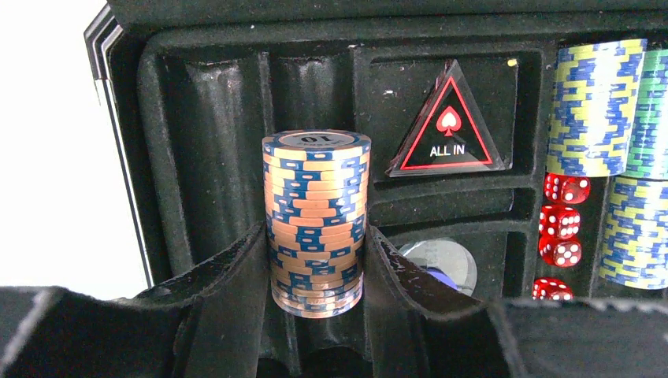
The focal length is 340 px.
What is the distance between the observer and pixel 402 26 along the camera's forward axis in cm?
14.6

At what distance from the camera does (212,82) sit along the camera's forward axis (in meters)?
0.17

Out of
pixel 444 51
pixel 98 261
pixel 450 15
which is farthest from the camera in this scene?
pixel 98 261

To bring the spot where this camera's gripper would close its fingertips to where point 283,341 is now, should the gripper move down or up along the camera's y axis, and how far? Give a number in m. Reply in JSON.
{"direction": "down", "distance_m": 0.072}

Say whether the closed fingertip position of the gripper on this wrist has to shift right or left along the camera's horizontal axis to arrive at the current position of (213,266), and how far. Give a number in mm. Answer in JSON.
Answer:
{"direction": "left", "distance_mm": 27}

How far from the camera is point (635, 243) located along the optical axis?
0.20 m

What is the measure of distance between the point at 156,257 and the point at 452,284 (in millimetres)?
163

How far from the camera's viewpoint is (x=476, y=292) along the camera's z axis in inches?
8.91

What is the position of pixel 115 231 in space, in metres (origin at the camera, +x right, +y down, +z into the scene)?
(-0.122, 0.023, 0.189)

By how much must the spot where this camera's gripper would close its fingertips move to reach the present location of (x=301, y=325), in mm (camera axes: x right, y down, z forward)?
(-13, 62, 52)

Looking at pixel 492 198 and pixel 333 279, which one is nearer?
pixel 333 279

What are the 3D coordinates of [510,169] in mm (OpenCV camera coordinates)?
(106, -13, 201)

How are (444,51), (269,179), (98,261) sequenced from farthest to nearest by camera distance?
(98,261)
(444,51)
(269,179)

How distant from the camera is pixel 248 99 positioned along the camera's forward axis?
171 millimetres

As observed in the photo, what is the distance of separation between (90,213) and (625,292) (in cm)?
34.1

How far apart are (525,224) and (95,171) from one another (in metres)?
0.24

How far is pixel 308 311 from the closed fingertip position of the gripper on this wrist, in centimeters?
3.6

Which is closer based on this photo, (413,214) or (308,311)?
(308,311)

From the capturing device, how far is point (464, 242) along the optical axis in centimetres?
21.4

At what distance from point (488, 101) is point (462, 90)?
0.02 m

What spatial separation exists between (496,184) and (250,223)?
0.14m

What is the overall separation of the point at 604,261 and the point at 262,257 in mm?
223

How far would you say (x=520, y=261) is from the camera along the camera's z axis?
0.21 meters

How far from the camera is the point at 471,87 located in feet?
0.62

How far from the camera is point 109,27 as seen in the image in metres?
0.12

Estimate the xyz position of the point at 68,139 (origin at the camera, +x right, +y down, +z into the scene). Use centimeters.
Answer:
(-13.6, -2.7, 17.4)

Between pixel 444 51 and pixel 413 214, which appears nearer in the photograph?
pixel 444 51
